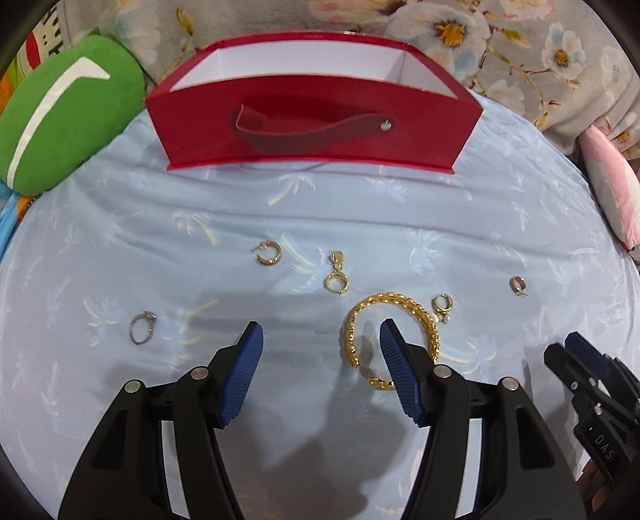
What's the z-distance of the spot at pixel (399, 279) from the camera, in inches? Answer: Maybe 6.3in.
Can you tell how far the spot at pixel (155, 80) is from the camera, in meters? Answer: 0.310m or so.
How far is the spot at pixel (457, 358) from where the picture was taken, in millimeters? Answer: Somewhere near 130mm.
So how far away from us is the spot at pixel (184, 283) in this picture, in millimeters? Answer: Looks like 148mm.
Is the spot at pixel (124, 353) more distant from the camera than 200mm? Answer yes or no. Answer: no
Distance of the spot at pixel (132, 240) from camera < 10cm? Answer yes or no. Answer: no
